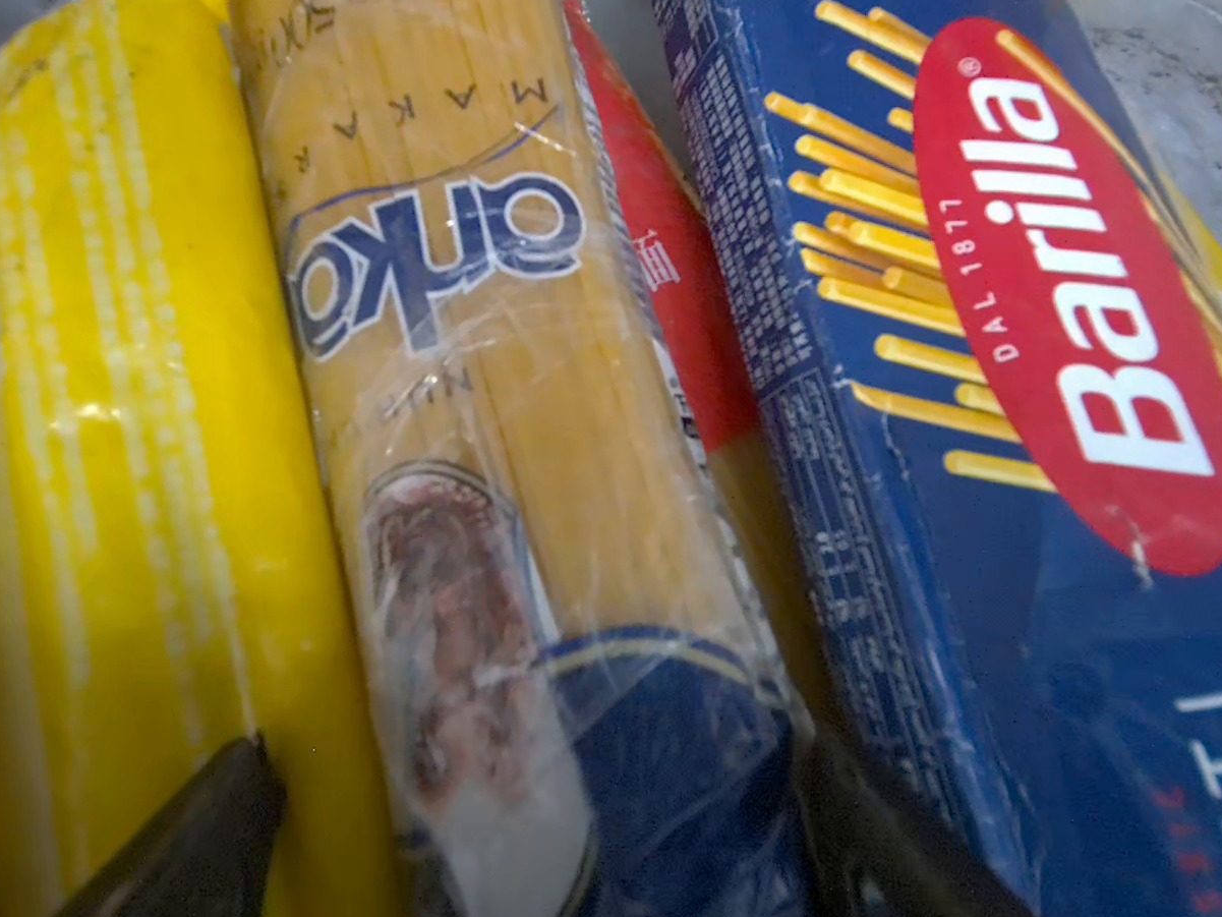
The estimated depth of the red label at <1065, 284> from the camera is 4.1 inches.
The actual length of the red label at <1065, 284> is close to 3.6 inches.
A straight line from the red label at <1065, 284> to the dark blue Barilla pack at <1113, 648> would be 1.9 inches long.
